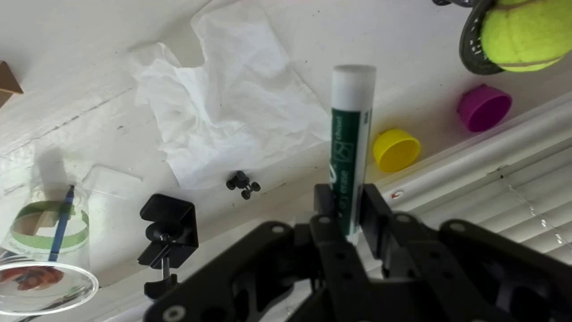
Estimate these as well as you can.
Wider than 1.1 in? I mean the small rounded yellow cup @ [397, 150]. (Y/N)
Y
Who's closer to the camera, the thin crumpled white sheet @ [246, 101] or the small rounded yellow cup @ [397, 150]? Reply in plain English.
The thin crumpled white sheet, by the look of it.
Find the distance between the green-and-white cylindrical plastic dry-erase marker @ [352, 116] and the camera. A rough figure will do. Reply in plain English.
Around 5 in.
